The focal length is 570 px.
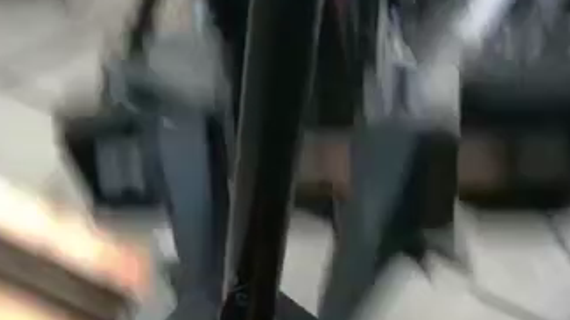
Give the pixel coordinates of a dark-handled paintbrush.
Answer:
[275, 120]

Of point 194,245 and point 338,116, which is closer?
point 194,245

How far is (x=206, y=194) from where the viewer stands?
0.601 feet

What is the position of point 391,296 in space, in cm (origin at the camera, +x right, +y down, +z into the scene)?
(46.8, 61.9, 264.8)

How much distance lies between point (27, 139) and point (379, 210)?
8.813 feet

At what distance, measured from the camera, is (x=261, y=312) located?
0.09m

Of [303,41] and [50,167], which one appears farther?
[50,167]

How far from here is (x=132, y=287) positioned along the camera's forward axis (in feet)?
2.37

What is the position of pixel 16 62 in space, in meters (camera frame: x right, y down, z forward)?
(-1.581, -0.586, 3.207)

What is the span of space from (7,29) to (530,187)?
3.97 meters

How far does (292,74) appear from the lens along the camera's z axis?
0.07 meters

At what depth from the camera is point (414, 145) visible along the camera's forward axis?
18.5 cm

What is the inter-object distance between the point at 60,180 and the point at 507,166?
243.5 cm

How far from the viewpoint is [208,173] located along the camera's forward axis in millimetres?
188

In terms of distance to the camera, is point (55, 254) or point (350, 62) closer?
point (350, 62)

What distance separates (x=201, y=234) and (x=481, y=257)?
341.0cm

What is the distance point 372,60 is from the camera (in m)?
0.22

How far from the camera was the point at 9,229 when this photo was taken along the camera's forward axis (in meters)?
0.71
